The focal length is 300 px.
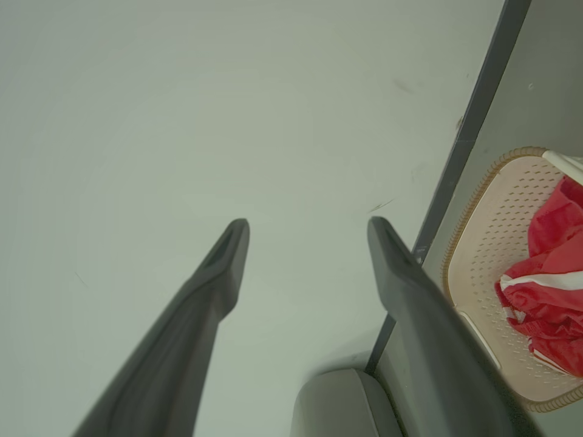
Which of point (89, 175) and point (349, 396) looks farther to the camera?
point (349, 396)

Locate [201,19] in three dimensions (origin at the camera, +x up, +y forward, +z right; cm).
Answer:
(26.1, 38.1, -11.7)

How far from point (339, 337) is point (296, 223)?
0.559 metres

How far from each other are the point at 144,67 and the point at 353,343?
3.334 ft

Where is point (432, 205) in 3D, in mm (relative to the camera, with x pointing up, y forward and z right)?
(31, 681, 324)

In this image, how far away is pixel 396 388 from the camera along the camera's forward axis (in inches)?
40.49

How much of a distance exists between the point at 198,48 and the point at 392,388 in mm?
1171

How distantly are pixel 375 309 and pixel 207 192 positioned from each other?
0.653 m

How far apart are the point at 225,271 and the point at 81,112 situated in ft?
1.559

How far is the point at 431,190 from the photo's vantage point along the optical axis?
657 mm

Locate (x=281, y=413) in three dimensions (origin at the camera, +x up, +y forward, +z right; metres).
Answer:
(-0.906, 1.380, -0.045)

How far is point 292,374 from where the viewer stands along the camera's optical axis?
113.2cm

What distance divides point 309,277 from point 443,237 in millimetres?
340

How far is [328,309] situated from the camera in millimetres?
889

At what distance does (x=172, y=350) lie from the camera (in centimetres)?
6.4

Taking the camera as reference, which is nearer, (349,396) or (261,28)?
(261,28)

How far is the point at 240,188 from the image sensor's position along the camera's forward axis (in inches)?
22.07

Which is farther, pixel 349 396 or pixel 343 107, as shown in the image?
pixel 349 396

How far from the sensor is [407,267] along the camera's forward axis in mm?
82

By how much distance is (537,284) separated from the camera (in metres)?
0.386

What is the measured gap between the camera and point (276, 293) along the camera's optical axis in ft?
2.591

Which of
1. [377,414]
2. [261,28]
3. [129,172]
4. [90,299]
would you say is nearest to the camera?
[261,28]

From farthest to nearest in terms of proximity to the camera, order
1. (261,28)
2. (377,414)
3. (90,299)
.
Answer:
1. (377,414)
2. (90,299)
3. (261,28)
